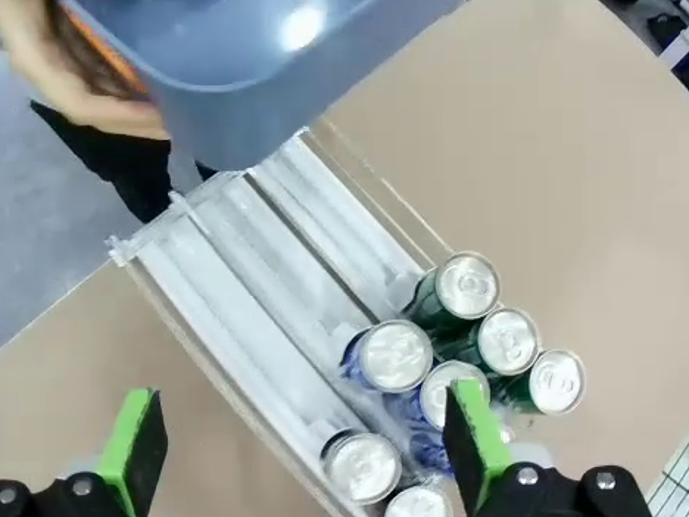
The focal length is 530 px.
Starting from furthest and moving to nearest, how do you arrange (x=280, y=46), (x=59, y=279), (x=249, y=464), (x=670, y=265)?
(x=59, y=279) → (x=670, y=265) → (x=249, y=464) → (x=280, y=46)

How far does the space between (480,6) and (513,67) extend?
0.105 m

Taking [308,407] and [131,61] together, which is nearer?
[131,61]

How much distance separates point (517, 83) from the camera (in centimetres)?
62.6

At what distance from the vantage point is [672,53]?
140.0 cm

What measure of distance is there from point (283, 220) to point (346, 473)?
264 mm

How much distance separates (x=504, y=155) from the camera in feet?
1.947

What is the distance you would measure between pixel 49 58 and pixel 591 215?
57.7 cm

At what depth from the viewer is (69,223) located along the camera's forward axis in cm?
137.3

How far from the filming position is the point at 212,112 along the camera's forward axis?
8.94 inches

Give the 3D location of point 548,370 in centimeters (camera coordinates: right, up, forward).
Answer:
(15.8, -8.7, 38.4)

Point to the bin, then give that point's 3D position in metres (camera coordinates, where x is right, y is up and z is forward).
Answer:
(276,77), at (-0.030, 0.080, 0.222)

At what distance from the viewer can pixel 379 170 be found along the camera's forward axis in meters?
0.566

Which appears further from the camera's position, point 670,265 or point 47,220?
point 47,220

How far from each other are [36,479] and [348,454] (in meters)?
0.321

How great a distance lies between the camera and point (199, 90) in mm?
209

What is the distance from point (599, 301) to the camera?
56.2 cm

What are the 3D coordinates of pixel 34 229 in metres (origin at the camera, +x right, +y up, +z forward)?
(-0.893, 0.076, 1.350)
